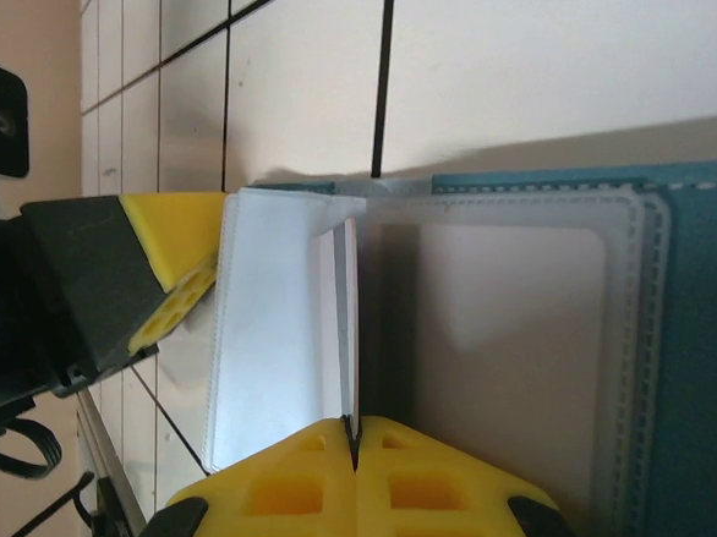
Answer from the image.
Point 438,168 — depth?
~10.5 cm
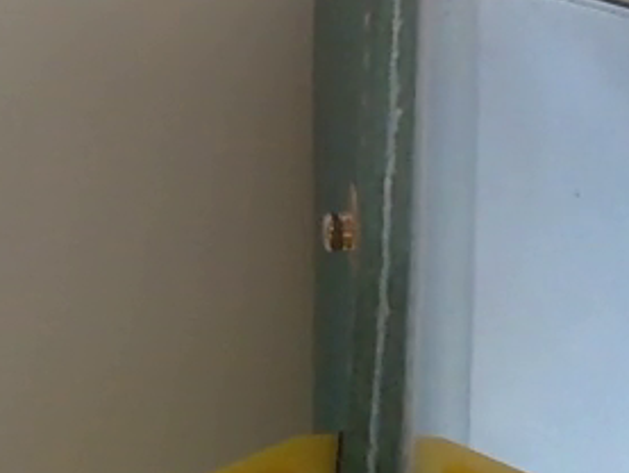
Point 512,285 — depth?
~12.7 cm
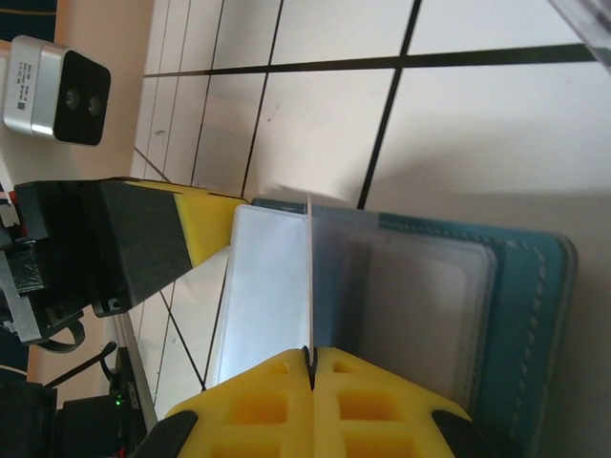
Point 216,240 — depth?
~18.1 cm
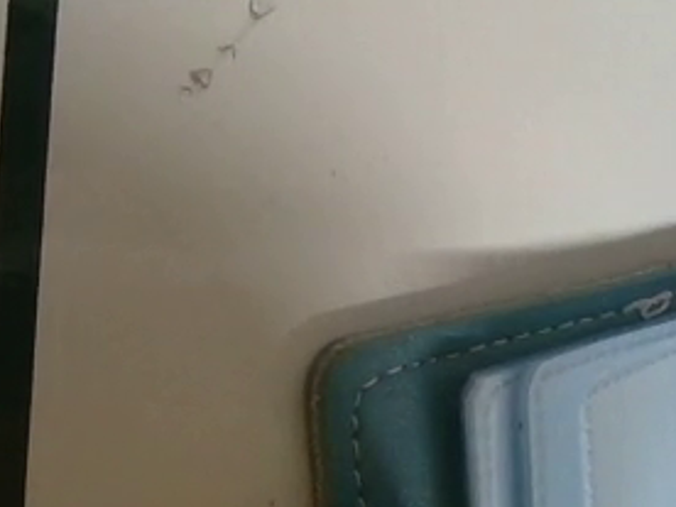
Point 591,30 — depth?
~11.0 cm
